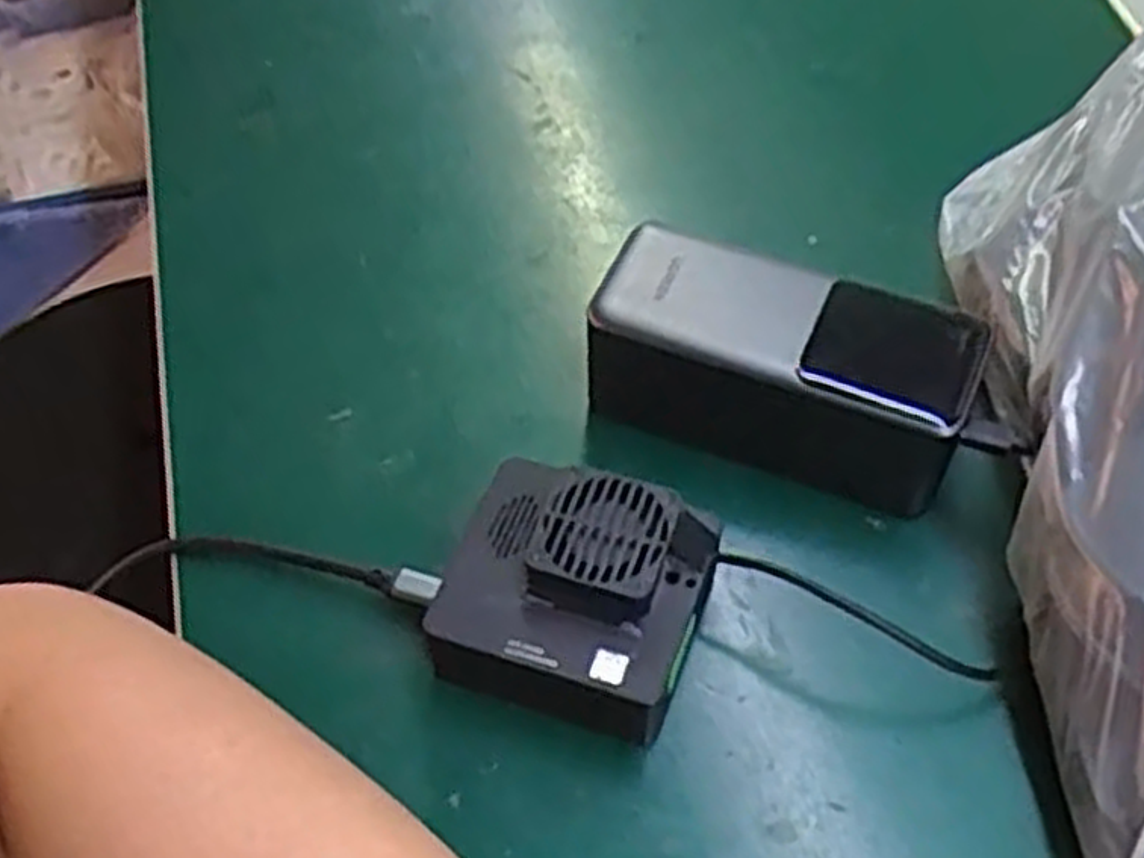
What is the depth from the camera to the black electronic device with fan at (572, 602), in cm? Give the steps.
Opposite edges: (452, 553), (693, 634)
Real span parallel to the image plane: about 8.1 cm
Span in pixels = sqrt((693 - 452)^2 + (634 - 553)^2) = 254 px
Focal length: about 1150 px
Distance = focal length * real span / span in pixels = 1150 * 8.1 / 254 = 36.7 cm
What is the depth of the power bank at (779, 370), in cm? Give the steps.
Opposite edges: (586, 318), (1025, 448)
Real span parallel to the image plane: about 16.3 cm
Span in pixels = sqrt((1025 - 586)^2 + (448 - 318)^2) = 458 px
Distance = focal length * real span / span in pixels = 1150 * 16.3 / 458 = 40.9 cm
